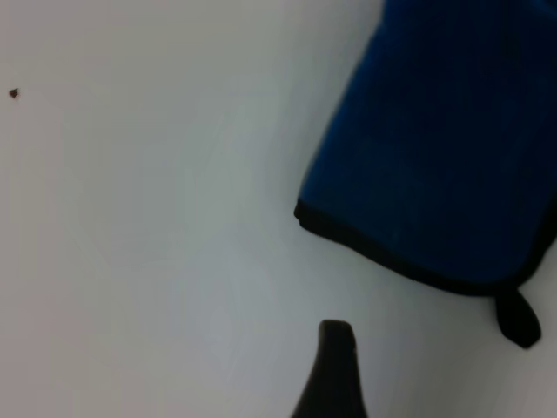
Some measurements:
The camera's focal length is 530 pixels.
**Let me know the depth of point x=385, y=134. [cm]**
22.3 centimeters

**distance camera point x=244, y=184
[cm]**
24.3 centimeters

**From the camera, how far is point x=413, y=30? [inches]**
8.4 inches

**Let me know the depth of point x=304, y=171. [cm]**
24.0 centimeters

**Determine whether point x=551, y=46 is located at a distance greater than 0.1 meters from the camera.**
yes

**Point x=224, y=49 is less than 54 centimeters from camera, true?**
yes

